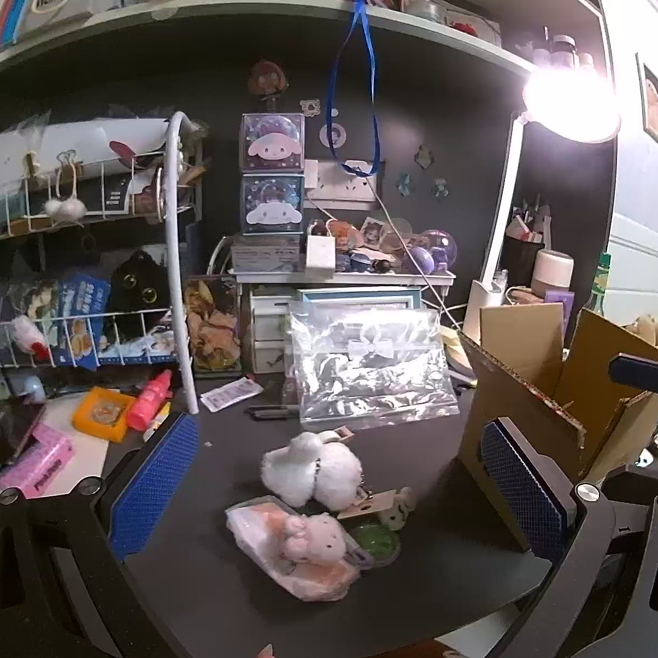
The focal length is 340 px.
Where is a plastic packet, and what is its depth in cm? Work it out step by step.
Position in the image: (369, 368)
Edges: (369, 307), (379, 425)
Apparent size = √((379 − 369)² + (425 − 307)²) = 118 px
Actual size ≈ 16.2 cm
Distance from the camera = focal length × actual size ÷ apparent size = 340 × 16.2 ÷ 118 = 46.7 cm
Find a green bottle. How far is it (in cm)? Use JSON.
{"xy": [600, 281], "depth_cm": 43.8}
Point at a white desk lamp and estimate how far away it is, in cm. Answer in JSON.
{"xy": [573, 101], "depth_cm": 31.9}
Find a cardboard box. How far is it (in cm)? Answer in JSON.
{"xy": [594, 424], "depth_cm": 28.8}
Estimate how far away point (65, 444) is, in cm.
27.1
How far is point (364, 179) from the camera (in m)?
0.61
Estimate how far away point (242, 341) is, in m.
0.48
